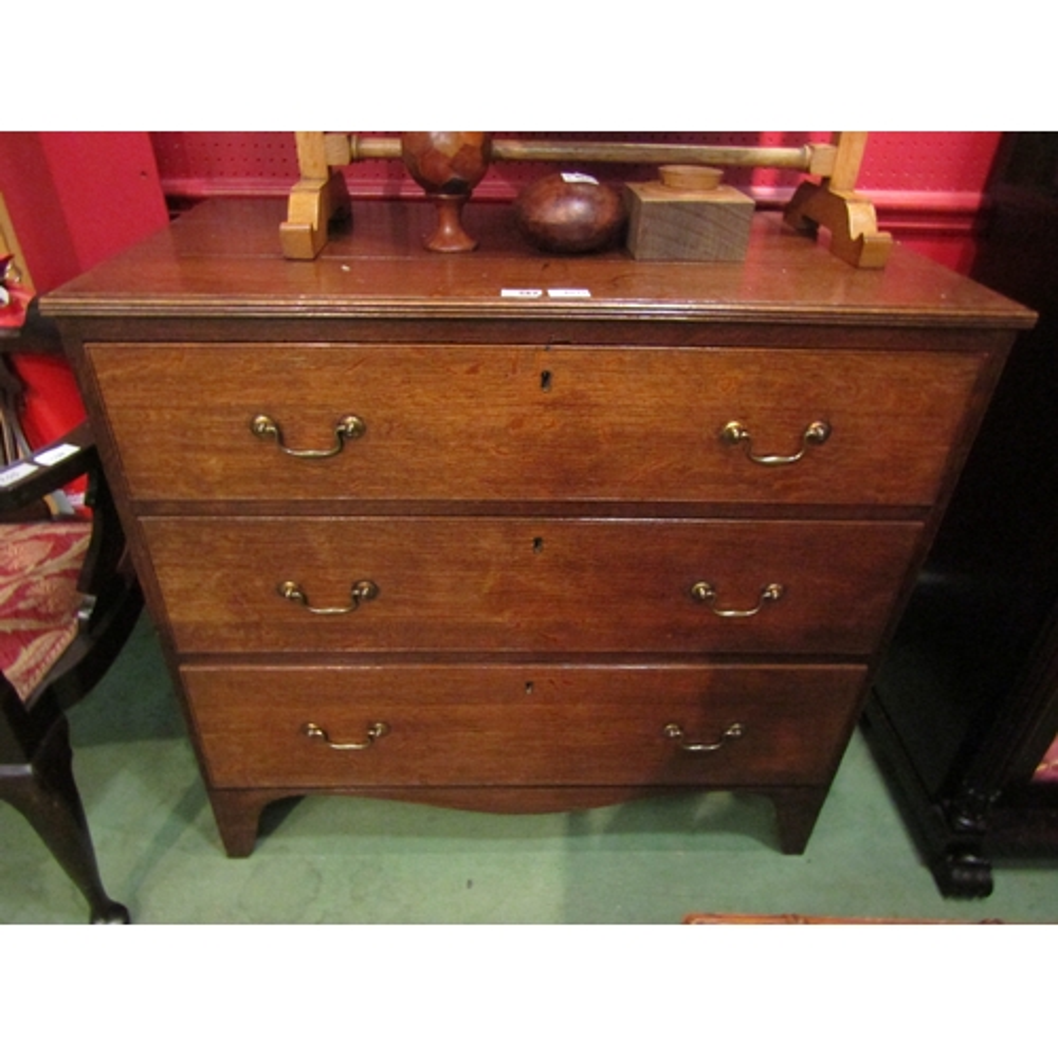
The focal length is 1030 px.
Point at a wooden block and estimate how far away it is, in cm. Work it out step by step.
Pixel: (686, 223)
Edges: (629, 219), (748, 227)
Apparent size = sqrt((748 - 629)**2 + (227 - 219)**2) = 119 px
True size ~ 12.5 cm
Depth = focal length * true size / apparent size = 1030 * 12.5 / 119 = 108.2 cm
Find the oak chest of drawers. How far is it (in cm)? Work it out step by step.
Pixel: (519, 506)
Edges: (121, 498), (942, 506)
Apparent size = sqrt((942 - 121)**2 + (506 - 498)**2) = 821 px
True size ~ 86.4 cm
Depth = focal length * true size / apparent size = 1030 * 86.4 / 821 = 108.4 cm
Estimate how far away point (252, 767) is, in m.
1.287
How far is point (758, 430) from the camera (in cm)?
104.0
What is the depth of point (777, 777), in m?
1.331
